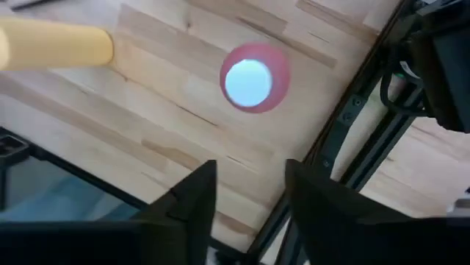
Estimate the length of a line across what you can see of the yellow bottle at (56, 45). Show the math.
True span ≈ 4.6 cm
Edge pixels: (56, 23), (56, 67)
Apparent span = 67 - 23 = 44 px
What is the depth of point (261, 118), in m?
0.313
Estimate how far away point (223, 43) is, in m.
0.293
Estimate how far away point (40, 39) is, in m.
0.226
